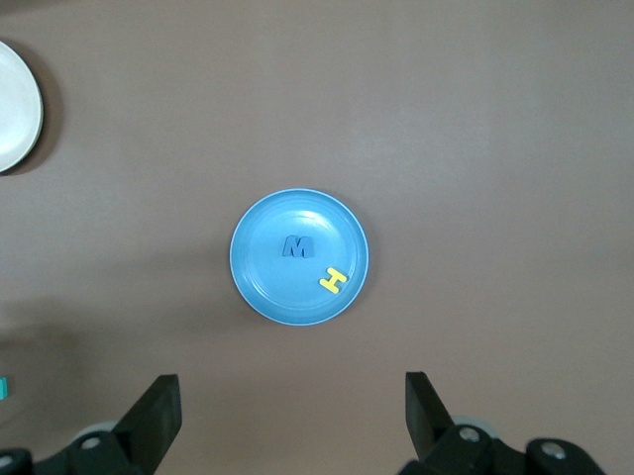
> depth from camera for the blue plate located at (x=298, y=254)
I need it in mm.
559
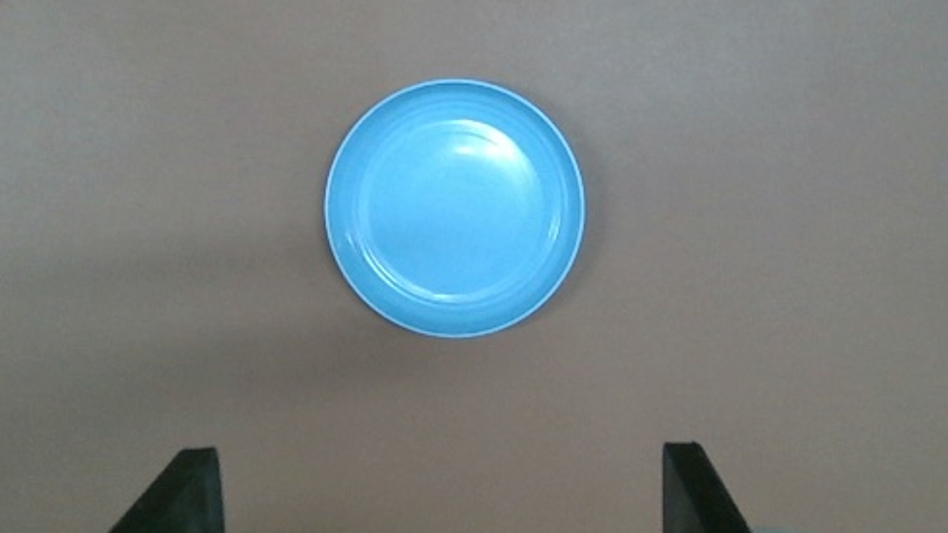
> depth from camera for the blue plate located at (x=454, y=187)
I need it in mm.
586
